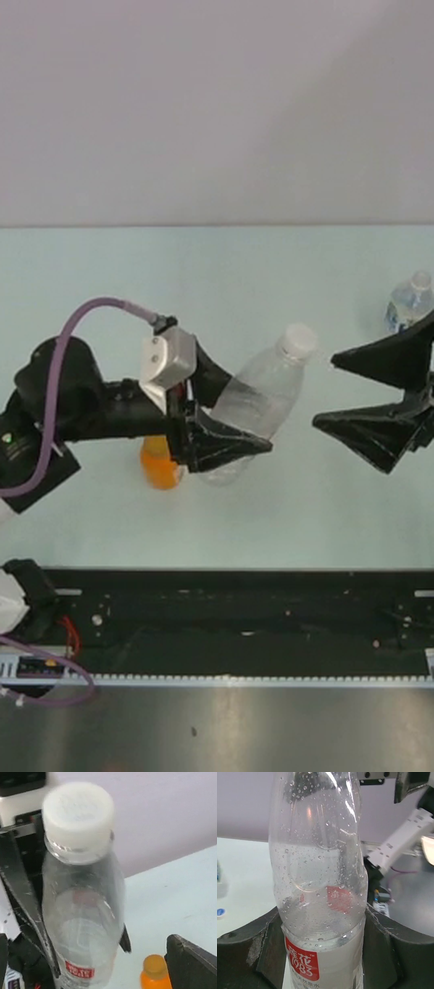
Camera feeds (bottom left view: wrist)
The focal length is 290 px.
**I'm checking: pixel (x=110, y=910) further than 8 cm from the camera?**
yes

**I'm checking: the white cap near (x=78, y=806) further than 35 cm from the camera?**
no

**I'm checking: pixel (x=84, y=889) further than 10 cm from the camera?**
yes

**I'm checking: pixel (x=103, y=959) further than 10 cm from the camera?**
yes

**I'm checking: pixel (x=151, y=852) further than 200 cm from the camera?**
no

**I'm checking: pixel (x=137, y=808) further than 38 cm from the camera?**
yes

